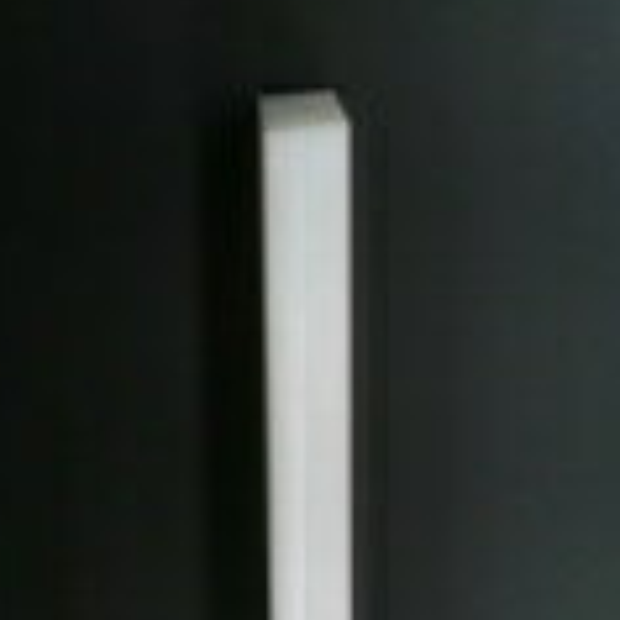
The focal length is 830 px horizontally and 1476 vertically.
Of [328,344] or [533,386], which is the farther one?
[533,386]

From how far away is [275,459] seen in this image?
0.214m

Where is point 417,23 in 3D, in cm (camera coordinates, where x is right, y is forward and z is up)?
(2.9, 22.9, 4.4)

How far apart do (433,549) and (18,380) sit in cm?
12.5

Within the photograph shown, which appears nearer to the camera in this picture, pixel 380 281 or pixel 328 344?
pixel 328 344

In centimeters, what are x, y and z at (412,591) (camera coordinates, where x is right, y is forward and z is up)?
(3.1, 25.5, -4.8)

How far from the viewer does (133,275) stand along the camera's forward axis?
230 millimetres

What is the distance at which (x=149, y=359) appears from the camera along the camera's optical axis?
0.234m

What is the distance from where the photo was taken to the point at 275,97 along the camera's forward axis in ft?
0.745

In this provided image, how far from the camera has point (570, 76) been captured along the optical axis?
236mm

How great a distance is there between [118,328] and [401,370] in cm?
8.2

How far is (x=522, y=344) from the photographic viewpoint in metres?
0.247

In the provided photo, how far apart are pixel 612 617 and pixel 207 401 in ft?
0.422

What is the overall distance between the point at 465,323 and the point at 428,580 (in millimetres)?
46

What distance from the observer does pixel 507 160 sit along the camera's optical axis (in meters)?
0.237

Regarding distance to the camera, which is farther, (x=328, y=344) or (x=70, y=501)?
(x=70, y=501)

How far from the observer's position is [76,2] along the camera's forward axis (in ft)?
0.710

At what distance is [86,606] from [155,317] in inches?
2.16

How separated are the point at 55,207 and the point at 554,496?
15.3 cm

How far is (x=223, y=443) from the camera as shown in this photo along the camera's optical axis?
0.241 metres

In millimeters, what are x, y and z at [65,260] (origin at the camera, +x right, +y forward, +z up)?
(-68, 227, 8)
